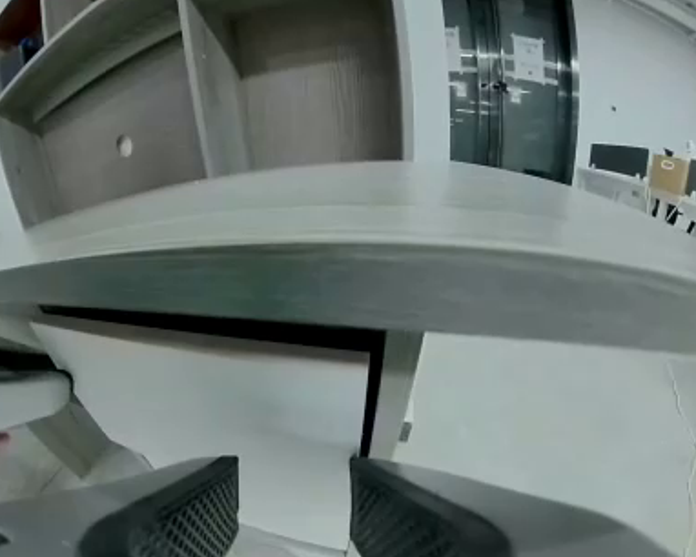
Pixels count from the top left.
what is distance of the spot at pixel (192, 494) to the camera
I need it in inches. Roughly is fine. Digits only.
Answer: 2
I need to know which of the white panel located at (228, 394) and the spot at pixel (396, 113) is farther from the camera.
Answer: spot at pixel (396, 113)
